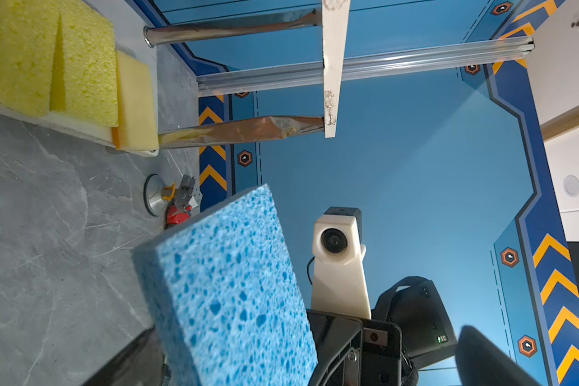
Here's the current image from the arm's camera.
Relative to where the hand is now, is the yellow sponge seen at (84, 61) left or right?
Left.

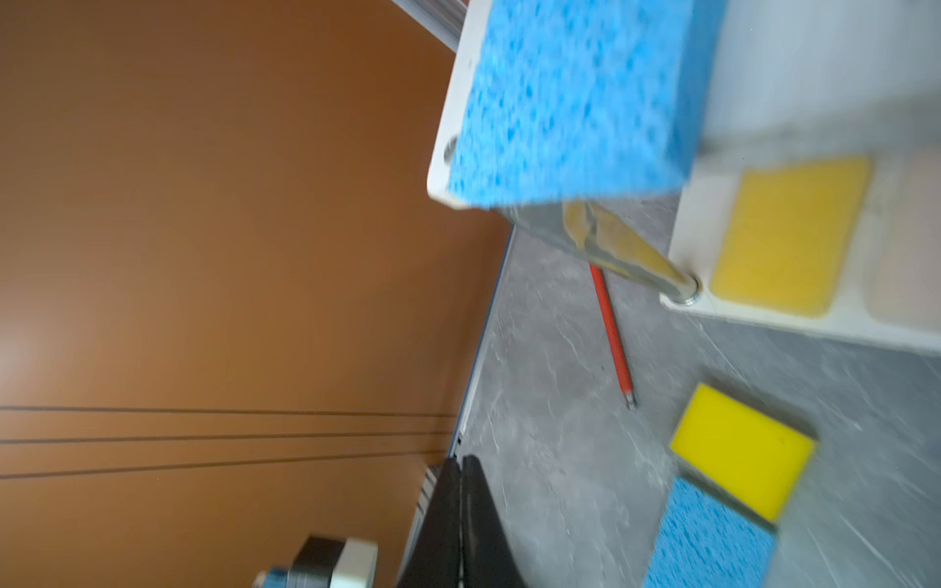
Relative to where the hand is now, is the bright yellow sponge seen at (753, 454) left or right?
Right.

